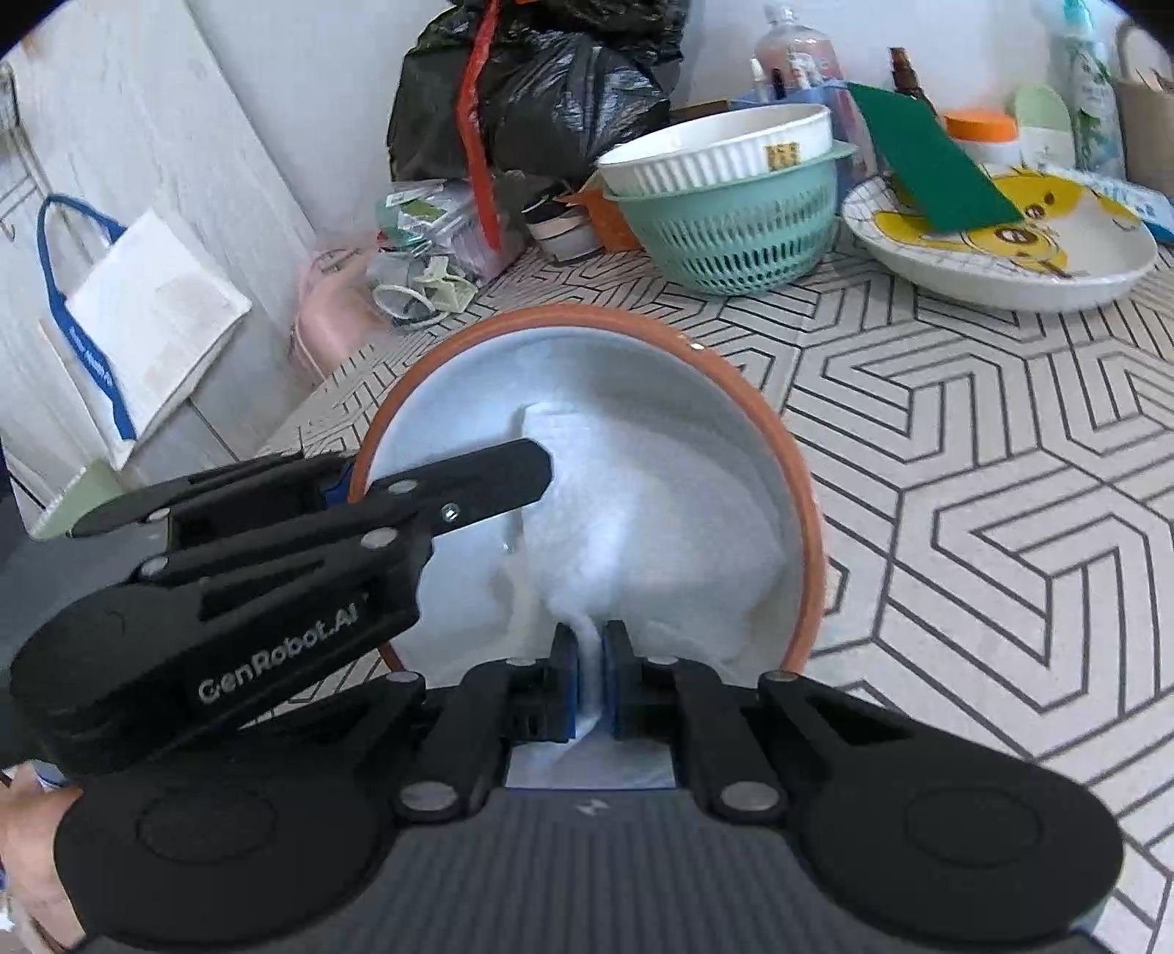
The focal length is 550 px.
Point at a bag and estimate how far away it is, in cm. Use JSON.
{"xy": [148, 319], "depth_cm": 54.9}
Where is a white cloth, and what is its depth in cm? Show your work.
Location: (654, 528)
Opposite edges: (540, 595), (757, 605)
Span in pixels = √((757 - 540)² + (605 - 595)²) = 217 px
Actual span ≈ 5.1 cm
Depth = focal length × actual span / span in pixels = 550 × 5.1 / 217 = 12.9 cm
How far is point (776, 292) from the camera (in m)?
0.291
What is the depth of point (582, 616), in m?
0.127
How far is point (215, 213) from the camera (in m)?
0.647
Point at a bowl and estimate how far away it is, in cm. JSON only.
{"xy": [727, 147], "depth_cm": 20.8}
